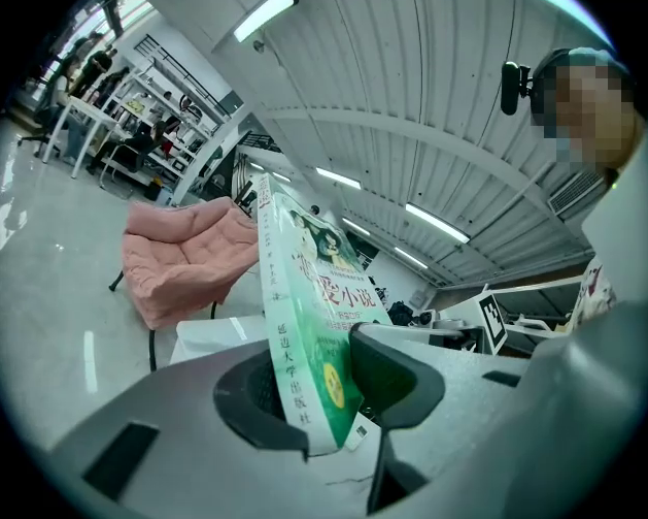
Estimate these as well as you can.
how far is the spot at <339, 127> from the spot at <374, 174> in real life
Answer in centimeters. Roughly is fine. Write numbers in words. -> One hundred nineteen centimetres.
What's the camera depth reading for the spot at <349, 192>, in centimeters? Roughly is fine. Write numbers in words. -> Four hundred thirty-five centimetres.
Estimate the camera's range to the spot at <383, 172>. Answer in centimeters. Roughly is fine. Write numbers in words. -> Two hundred sixty-eight centimetres.
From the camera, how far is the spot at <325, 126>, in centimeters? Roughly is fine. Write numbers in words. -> Two hundred forty centimetres.
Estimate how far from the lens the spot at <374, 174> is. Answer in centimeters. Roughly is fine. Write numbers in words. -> Two hundred ninety-four centimetres.
